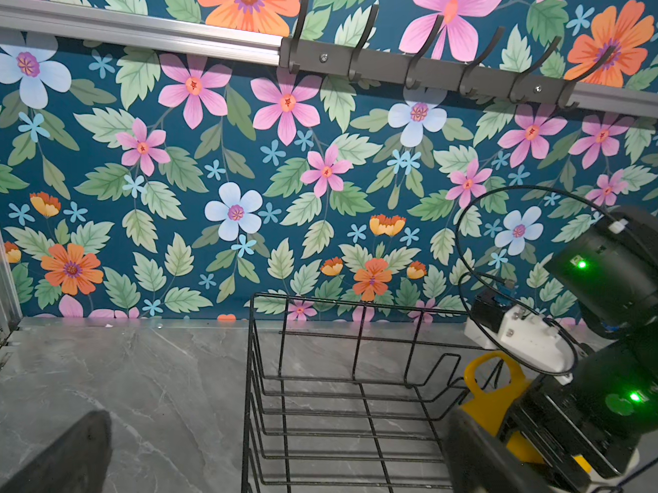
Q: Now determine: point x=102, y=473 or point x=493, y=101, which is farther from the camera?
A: point x=493, y=101
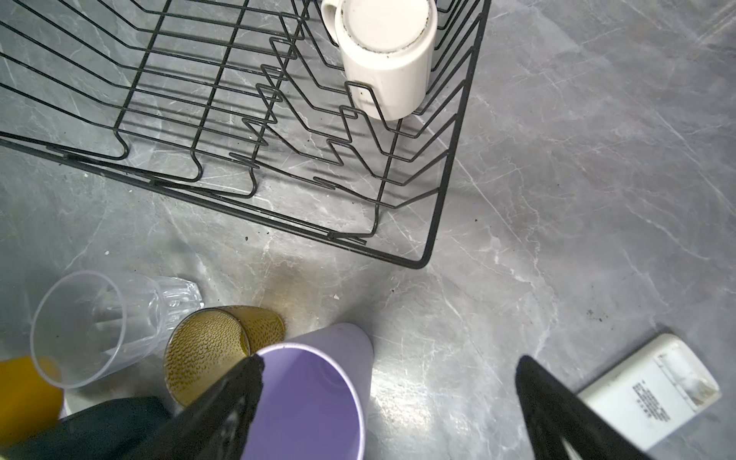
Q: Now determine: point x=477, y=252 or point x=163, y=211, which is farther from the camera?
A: point x=163, y=211
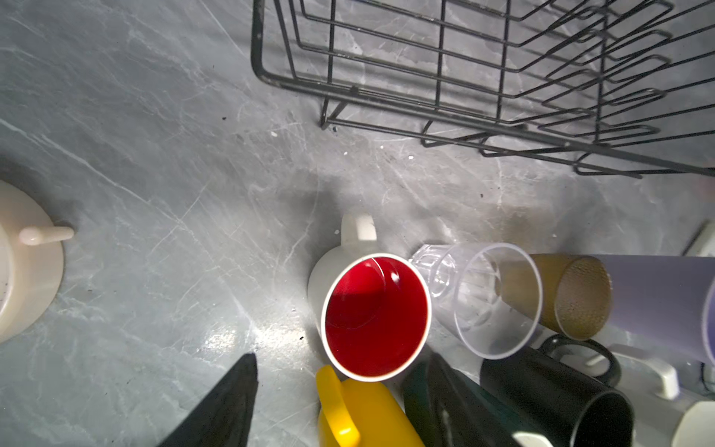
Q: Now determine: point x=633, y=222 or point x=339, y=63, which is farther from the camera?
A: point x=633, y=222
